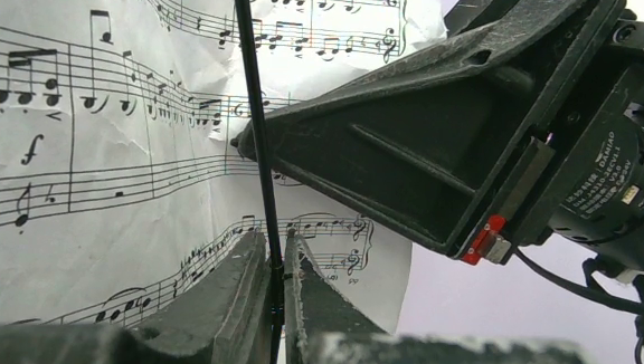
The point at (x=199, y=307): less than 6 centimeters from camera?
no

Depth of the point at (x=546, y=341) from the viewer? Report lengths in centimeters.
around 73.4 centimeters

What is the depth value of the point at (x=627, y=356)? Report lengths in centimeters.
around 69.8 centimeters

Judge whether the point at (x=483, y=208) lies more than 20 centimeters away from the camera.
no

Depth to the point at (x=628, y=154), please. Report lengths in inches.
around 7.1 inches

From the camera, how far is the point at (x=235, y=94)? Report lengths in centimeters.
around 16.2 centimeters

